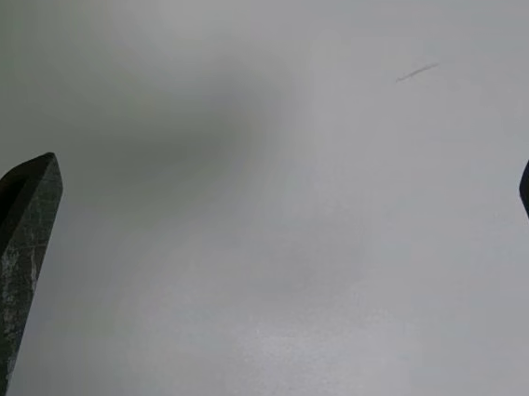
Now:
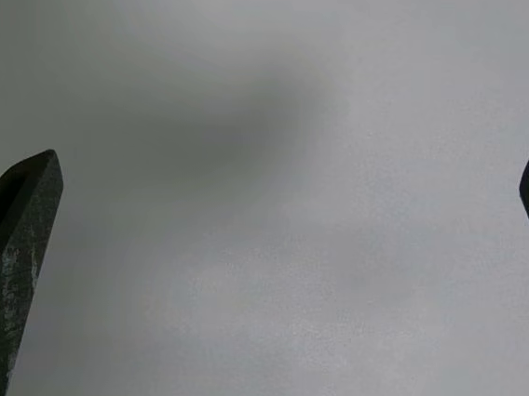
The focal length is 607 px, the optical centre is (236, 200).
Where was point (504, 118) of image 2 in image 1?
[445, 190]
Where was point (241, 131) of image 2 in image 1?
[217, 204]
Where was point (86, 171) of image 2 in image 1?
[80, 240]
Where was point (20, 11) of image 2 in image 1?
[24, 102]
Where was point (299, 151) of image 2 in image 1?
[267, 221]
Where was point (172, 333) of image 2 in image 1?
[156, 384]
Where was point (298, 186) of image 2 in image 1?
[267, 251]
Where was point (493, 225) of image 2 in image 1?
[438, 283]
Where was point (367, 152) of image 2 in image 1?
[327, 221]
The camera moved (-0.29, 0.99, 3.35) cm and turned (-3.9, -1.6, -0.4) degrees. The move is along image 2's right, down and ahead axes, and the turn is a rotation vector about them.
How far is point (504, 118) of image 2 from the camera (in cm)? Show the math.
Match in image 1: (445, 190)
Lens distortion: small
Corrected for the turn = (445, 190) rotated by (3.9, 1.6, 0.4) degrees = (465, 150)
Parallax in x = 465 - 504 = -39 px
Pixels from centre = 465 - 236 = 229 px
Depth = (focal length * move right - pixels from centre * move ahead) / parallax = (607 * (-0.29) - 229 * 3.35) / (-39) = (-176.03 - 767.15) / (-39) = -943.18 / (-39) = 24.2 cm
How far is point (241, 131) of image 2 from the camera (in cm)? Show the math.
Match in image 1: (217, 204)
Lens distortion: small
Corrected for the turn = (217, 204) rotated by (3.9, 1.6, 0.4) degrees = (234, 163)
Parallax in y = 163 - 131 = 32 px
Pixels from centre = 163 - 200 = -37 px
Depth = (focal length * move down - pixels from centre * move ahead) / parallax = (607 * 0.99 - (-37) * 3.35) / 32 = (600.93 - (-123.95)) / 32 = 724.88 / 32 = 22.7 cm
